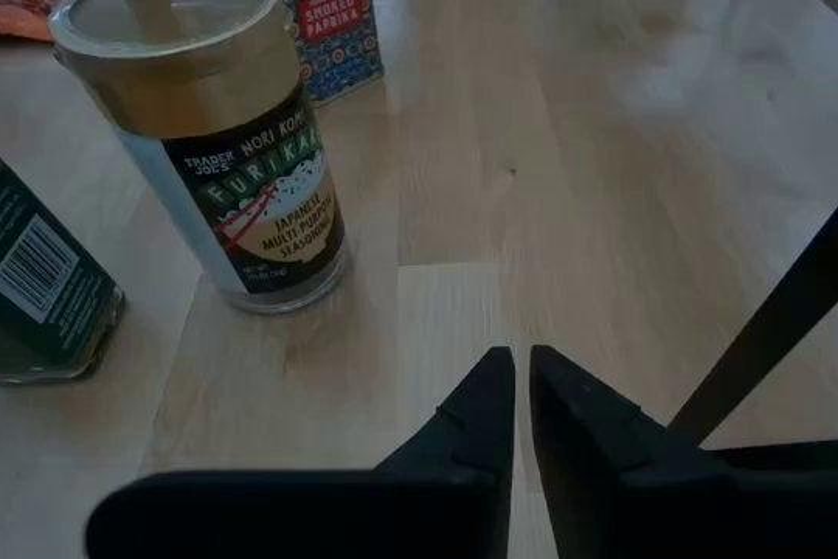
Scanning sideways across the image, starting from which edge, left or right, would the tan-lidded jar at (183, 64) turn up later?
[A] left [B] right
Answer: [B]
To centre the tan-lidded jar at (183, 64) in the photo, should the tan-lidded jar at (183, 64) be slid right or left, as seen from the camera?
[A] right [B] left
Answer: [A]
